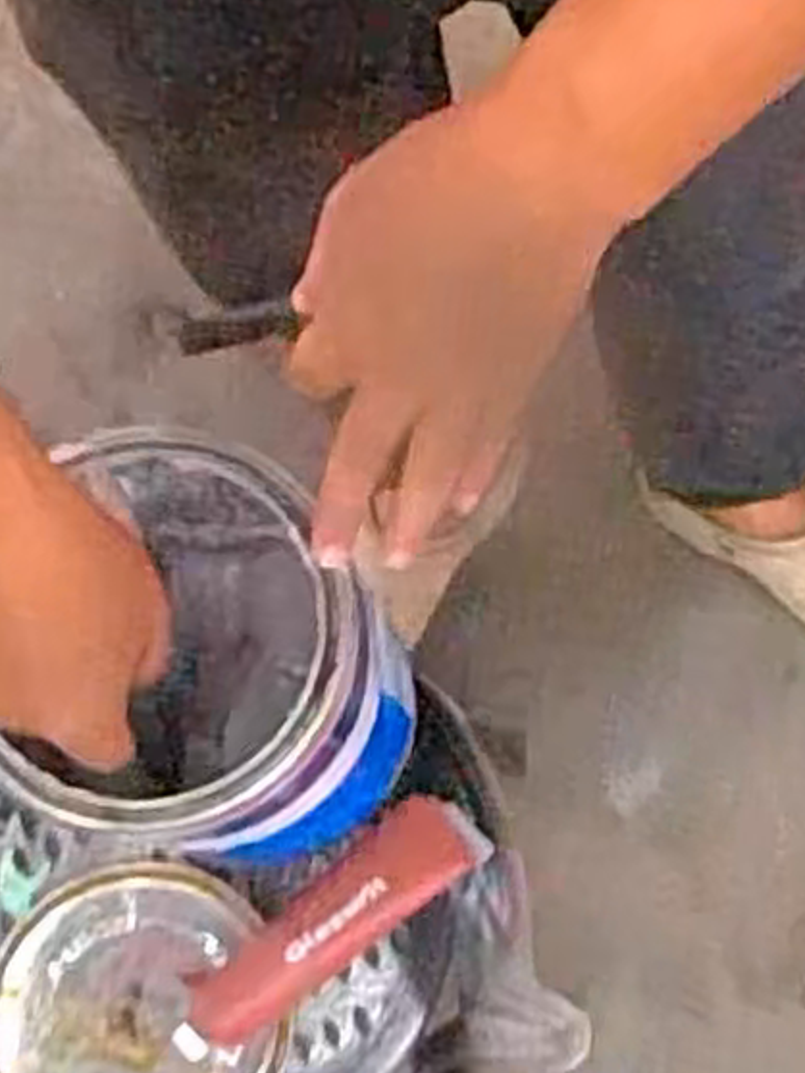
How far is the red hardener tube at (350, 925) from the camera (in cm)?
72.1
